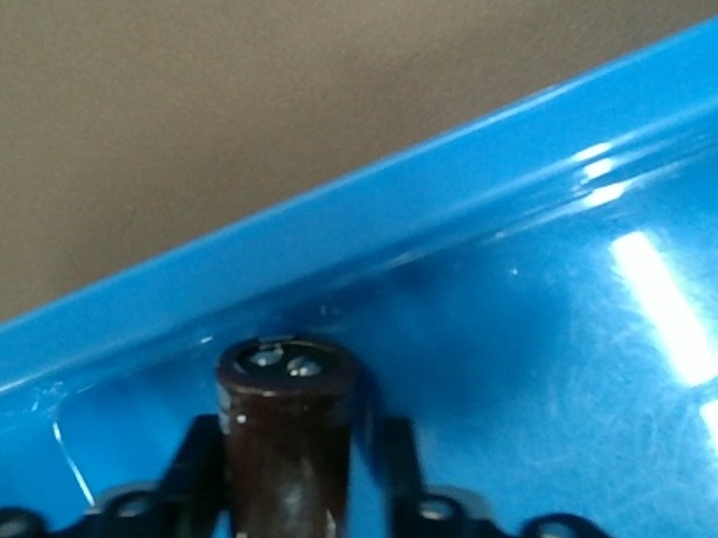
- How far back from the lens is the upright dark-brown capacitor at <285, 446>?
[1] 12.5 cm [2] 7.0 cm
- 1
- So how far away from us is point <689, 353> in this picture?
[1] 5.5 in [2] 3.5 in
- 1
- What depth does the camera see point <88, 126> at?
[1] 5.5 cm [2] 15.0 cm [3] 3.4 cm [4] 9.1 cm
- 2
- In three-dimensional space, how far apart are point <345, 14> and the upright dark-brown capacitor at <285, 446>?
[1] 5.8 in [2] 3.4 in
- 2
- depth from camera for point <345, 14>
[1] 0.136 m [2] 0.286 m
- 1
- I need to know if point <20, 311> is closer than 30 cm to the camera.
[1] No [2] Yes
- 2
